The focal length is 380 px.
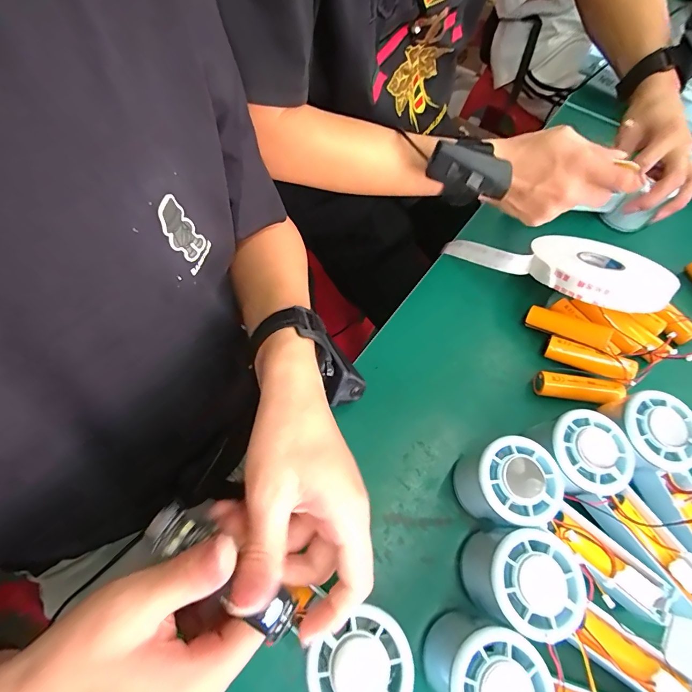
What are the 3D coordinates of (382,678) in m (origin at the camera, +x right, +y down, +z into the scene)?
(0.019, 0.178, 0.201)

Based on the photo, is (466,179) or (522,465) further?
(466,179)

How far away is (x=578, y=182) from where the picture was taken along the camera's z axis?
0.34 m

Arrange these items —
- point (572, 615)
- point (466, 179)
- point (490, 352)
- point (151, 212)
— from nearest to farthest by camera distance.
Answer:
point (151, 212) → point (572, 615) → point (466, 179) → point (490, 352)

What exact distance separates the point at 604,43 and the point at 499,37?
80.6cm

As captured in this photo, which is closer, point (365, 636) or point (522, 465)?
point (365, 636)

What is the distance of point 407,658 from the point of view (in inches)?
8.07

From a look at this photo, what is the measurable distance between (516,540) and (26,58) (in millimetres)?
340

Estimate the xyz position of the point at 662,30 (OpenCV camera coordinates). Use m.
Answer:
(0.347, -0.346, 0.413)

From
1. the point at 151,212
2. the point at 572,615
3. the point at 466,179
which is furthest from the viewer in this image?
the point at 466,179

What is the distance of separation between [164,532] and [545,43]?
1.37 m

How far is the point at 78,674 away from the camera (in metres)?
0.16

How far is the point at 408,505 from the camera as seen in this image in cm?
29.9

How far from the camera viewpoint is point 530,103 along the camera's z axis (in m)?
1.09

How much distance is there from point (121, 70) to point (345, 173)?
223mm

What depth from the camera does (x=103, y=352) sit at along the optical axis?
0.20 metres

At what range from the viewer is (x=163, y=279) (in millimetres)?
219

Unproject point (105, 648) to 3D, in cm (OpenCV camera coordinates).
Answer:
(-10.5, 13.2, 16.4)

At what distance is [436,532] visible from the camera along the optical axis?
292 millimetres

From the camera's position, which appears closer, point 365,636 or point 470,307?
point 365,636

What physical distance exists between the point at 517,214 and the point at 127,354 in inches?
14.51

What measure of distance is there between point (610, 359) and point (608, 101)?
1.476 feet

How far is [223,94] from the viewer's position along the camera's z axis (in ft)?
0.76
